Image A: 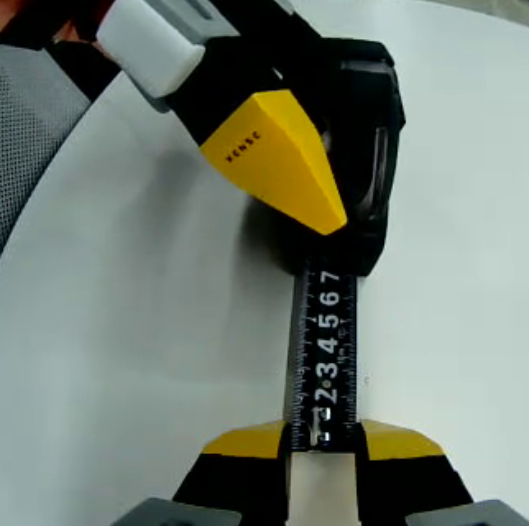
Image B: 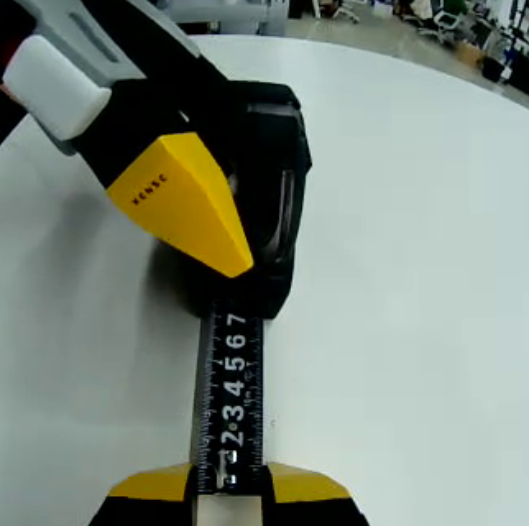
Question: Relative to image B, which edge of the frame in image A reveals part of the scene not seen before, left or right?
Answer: Left

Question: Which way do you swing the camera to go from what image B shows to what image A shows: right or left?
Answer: Left

